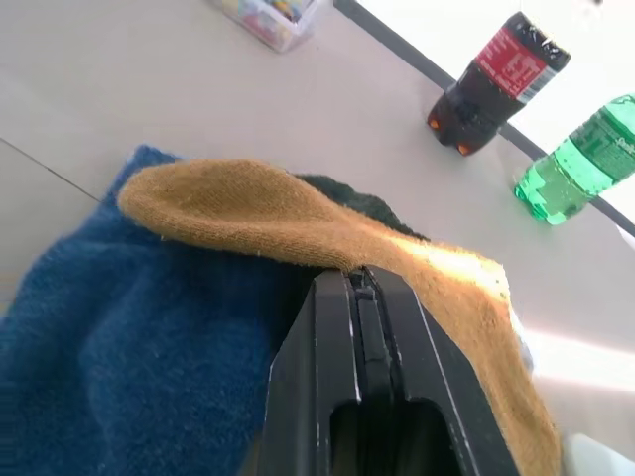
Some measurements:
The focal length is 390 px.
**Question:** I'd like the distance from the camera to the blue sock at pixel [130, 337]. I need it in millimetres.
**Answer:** It's 94 mm away.

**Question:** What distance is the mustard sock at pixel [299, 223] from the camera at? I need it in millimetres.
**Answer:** Estimated at 113 mm.

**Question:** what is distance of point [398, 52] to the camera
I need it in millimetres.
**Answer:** About 490 mm from the camera.

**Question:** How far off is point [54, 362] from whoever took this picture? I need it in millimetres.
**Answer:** I'd estimate 94 mm.

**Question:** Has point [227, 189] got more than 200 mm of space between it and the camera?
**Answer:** Nope

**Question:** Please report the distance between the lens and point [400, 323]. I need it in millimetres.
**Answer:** Its depth is about 68 mm.

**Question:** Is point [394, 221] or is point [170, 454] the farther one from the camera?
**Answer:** Point [394, 221], by depth.

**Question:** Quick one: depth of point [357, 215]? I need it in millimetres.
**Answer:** 156 mm, roughly.

